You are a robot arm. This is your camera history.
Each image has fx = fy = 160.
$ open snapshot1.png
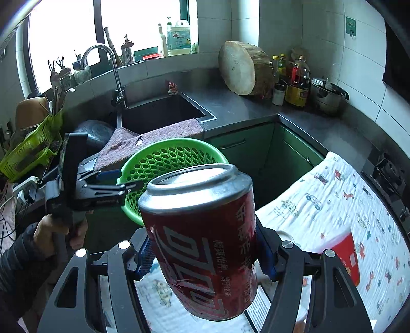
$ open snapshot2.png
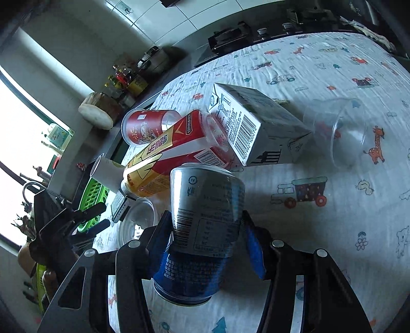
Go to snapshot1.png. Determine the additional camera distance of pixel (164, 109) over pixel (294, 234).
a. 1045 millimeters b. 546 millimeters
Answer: b
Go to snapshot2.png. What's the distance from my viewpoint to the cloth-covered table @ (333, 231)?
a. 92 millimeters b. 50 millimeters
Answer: a
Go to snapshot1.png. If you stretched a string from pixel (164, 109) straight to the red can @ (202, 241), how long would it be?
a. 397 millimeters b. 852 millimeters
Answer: b
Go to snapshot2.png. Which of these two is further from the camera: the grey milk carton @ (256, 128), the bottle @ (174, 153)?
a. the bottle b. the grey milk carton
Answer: a
